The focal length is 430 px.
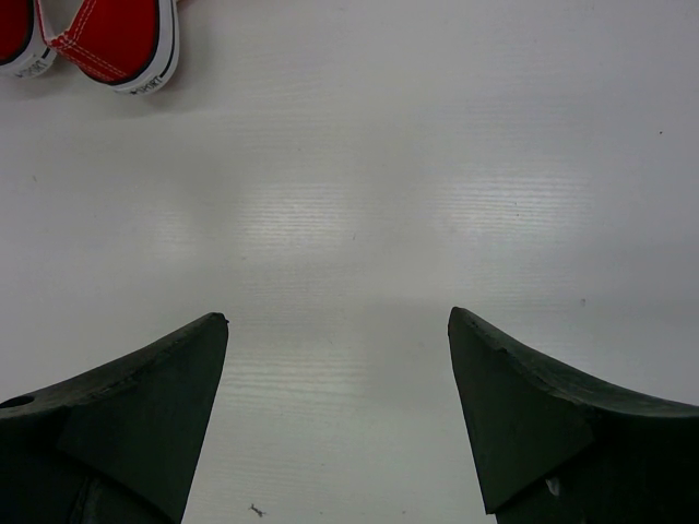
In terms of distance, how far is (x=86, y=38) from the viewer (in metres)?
0.23

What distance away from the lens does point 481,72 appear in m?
0.30

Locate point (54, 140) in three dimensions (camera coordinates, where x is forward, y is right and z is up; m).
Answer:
(0.343, -0.239, 0.100)

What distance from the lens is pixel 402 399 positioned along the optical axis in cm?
31.6

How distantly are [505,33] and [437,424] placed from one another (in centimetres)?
28.0

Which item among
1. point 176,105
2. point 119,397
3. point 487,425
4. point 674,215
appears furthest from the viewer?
point 176,105

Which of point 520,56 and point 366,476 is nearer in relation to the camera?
point 520,56

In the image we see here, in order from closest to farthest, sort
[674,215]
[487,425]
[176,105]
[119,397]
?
1. [119,397]
2. [487,425]
3. [674,215]
4. [176,105]

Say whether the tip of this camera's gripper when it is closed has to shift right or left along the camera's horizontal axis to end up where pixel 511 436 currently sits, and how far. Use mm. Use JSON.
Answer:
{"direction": "right", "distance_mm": 40}

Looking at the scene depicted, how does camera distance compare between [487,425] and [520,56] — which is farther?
[520,56]

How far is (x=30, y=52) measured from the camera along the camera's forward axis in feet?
0.96

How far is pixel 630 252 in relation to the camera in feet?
0.95

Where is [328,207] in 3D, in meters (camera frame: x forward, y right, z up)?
(0.317, -0.017, 0.042)

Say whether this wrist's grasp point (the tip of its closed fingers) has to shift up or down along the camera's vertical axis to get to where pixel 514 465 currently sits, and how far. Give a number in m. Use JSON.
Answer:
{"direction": "down", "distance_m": 0.023}

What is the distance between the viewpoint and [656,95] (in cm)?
28.5

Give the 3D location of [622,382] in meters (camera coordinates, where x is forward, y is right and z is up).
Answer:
(0.295, 0.187, -0.081)

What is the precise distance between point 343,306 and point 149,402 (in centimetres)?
22.9

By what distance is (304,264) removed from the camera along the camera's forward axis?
0.32 m

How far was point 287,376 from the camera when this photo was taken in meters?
0.33

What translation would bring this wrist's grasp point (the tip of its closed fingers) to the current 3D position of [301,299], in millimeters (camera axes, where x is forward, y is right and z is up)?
(173, -32, -7)

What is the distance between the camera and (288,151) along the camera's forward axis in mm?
319

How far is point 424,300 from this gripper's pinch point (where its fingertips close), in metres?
0.17

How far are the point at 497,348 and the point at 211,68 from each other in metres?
0.31

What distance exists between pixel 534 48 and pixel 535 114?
4.5 centimetres

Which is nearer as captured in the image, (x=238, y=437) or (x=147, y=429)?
(x=147, y=429)

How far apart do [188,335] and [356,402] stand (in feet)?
0.74

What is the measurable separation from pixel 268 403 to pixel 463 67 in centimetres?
28.4
